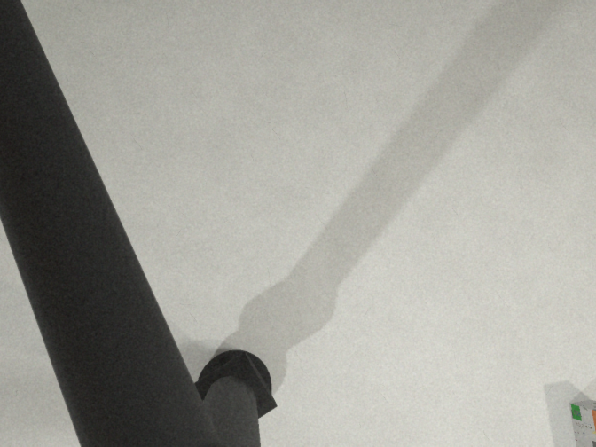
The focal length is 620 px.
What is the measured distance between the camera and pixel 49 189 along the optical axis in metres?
0.260

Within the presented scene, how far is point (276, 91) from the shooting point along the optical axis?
73.0 centimetres

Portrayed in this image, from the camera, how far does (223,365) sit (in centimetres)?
57.7

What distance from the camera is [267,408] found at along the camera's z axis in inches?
22.15

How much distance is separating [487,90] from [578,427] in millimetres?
405

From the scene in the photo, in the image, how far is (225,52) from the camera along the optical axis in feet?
2.407

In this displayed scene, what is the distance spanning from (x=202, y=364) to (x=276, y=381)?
0.271 ft

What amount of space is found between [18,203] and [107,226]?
0.037 m

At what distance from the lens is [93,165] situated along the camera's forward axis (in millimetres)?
287

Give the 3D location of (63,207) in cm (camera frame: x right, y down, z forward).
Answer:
(-9.6, -0.7, 25.7)

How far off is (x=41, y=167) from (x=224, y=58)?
49.7 cm

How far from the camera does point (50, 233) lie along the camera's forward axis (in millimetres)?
251

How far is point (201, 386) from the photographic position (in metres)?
0.562

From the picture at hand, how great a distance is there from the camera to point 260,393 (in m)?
0.552

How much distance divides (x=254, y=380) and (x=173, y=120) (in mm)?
324

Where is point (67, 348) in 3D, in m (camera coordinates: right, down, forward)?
(-0.085, 0.046, 0.232)

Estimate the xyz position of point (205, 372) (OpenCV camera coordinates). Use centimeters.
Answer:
(-9.6, 15.5, 64.3)
